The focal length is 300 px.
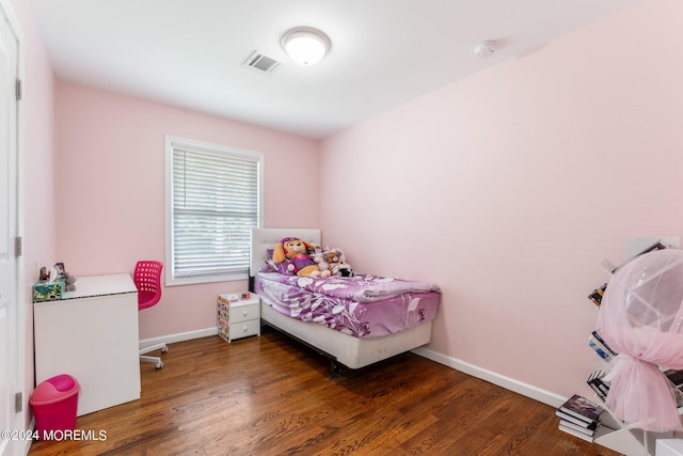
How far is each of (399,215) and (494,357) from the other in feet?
4.99

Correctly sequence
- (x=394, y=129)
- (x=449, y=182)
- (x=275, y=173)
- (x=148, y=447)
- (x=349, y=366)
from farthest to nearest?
(x=275, y=173) > (x=394, y=129) > (x=449, y=182) > (x=349, y=366) > (x=148, y=447)

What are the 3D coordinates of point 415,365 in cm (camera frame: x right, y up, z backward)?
(67, -125, -274)

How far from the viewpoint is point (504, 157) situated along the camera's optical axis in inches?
93.0

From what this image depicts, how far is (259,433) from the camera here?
5.85ft

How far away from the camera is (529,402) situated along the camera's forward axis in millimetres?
2143

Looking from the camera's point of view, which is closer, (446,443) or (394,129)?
(446,443)

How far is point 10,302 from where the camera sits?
1.41m

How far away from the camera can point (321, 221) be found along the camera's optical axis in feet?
14.2

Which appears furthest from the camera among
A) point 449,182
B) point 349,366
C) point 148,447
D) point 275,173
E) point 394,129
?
point 275,173

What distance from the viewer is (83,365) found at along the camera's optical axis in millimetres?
1954

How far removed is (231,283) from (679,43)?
13.4ft

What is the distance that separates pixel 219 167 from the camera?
3.57 metres

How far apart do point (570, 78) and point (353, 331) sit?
2303 millimetres

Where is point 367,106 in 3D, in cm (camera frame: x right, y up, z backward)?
(28, 129, -320)

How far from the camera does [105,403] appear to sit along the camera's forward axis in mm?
2012

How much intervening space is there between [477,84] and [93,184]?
354cm

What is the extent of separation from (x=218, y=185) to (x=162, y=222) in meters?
0.73

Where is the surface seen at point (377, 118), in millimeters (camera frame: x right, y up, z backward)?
(409, 1257, -3449)

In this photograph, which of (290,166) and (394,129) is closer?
(394,129)

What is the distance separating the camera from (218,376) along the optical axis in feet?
8.12

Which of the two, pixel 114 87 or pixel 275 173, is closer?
pixel 114 87

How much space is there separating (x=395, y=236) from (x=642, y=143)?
1.97m
